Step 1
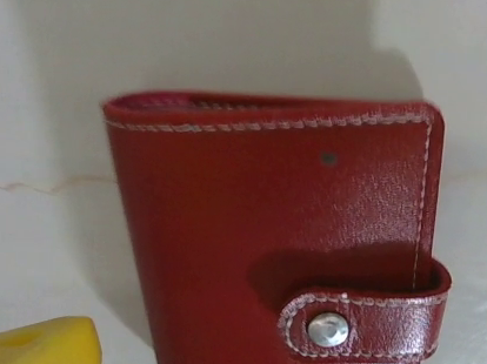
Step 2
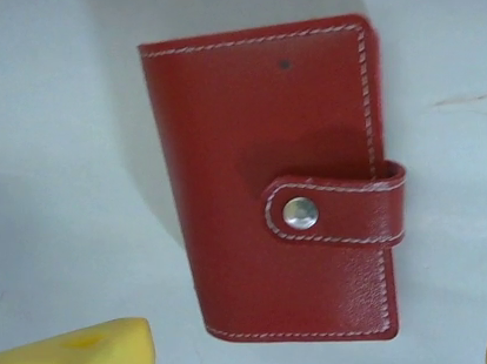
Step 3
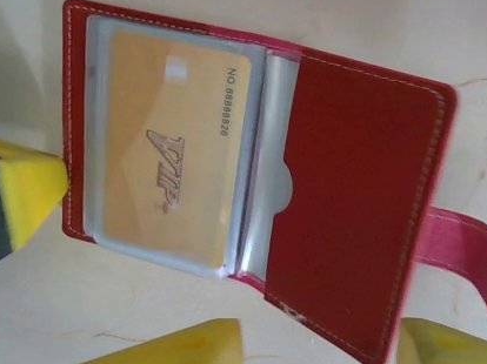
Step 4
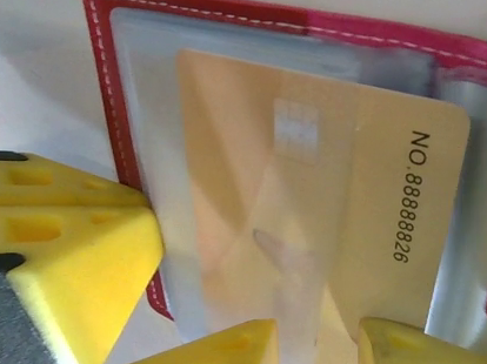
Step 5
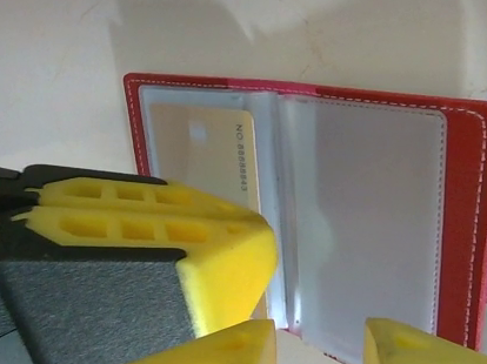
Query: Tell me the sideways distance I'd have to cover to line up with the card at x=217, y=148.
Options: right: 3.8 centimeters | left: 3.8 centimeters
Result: left: 3.8 centimeters
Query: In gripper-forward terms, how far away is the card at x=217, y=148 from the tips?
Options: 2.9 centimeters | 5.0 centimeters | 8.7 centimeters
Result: 8.7 centimeters
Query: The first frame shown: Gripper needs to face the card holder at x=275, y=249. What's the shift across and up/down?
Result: Left: 1.0 centimeters / up: 1.2 centimeters.
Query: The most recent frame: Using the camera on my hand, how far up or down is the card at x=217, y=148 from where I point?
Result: Up: 0.5 centimeters.
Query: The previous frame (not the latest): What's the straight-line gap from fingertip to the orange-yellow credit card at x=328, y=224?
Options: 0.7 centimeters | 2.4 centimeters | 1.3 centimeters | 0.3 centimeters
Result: 2.4 centimeters
